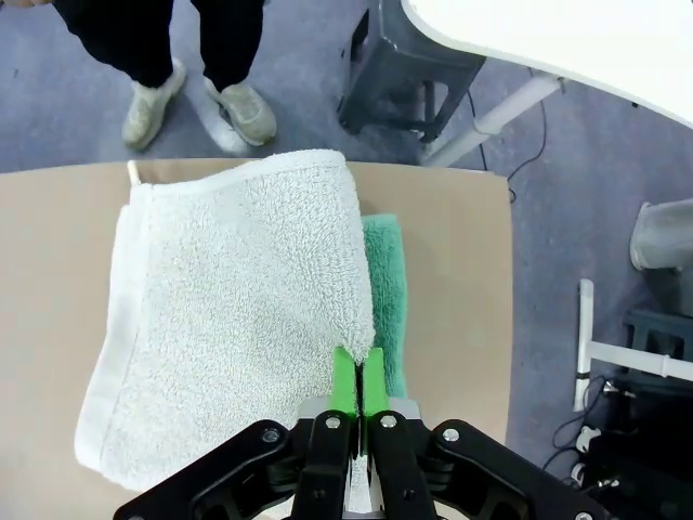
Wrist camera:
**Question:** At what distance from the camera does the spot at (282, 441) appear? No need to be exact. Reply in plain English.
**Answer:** The distance between the lens and the spot at (282, 441) is 0.10 meters.

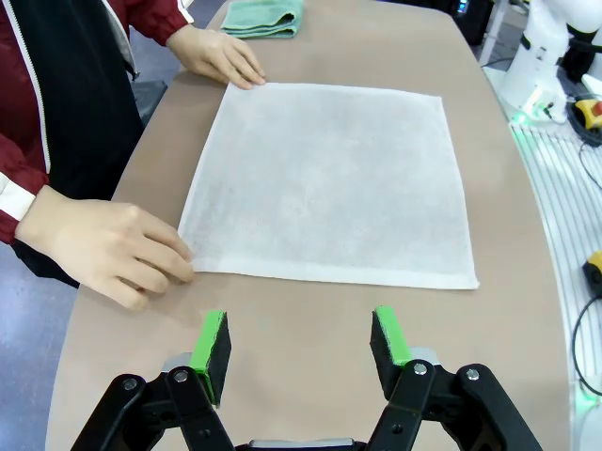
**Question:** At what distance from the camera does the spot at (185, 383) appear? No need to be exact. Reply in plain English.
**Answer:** The distance between the lens and the spot at (185, 383) is 0.09 meters.

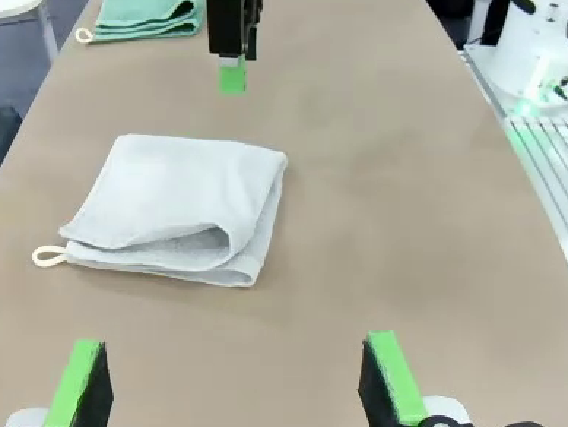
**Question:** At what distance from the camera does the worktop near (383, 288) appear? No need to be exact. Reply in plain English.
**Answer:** The distance between the lens and the worktop near (383, 288) is 0.45 meters.

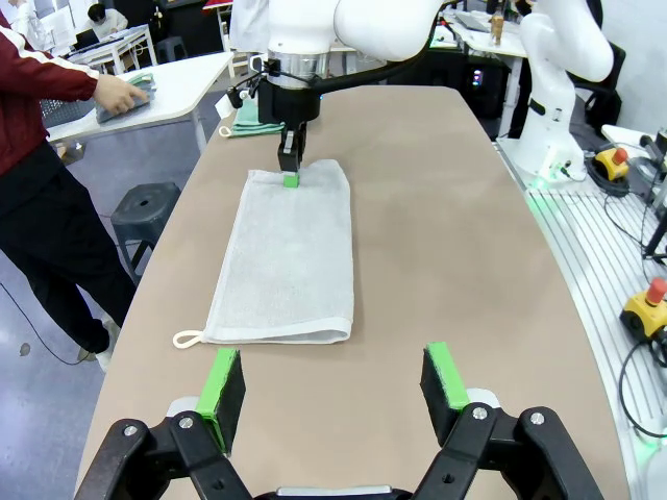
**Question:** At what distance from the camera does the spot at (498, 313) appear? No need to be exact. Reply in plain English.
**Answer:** The distance between the lens and the spot at (498, 313) is 0.43 meters.

